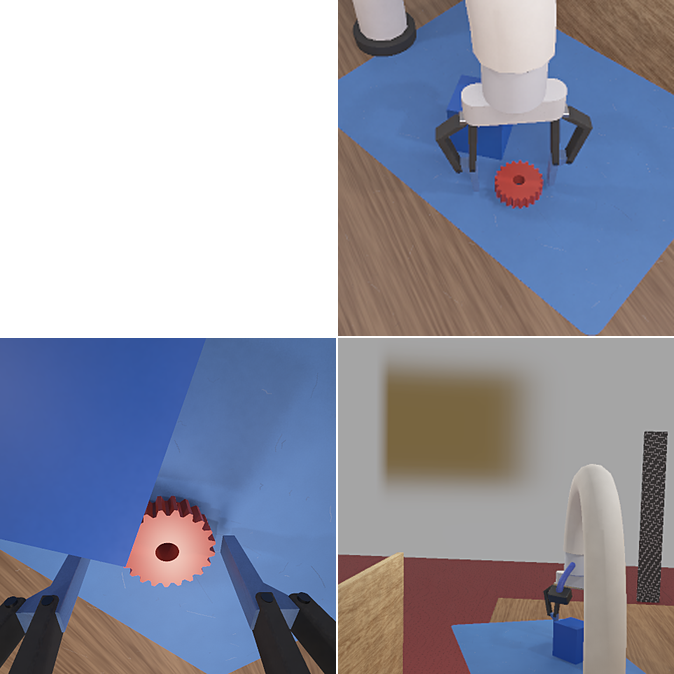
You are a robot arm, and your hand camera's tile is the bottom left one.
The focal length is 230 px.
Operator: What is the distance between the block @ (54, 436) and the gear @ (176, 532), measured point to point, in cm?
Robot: 9.1 centimeters
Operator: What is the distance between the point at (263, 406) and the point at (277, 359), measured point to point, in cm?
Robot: 2.0 centimeters
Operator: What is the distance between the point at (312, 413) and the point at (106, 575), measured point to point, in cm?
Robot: 15.6 centimeters
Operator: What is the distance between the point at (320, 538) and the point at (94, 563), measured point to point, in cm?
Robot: 15.2 centimeters
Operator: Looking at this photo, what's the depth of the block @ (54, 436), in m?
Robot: 0.044 meters
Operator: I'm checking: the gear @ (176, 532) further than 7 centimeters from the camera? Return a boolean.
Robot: true
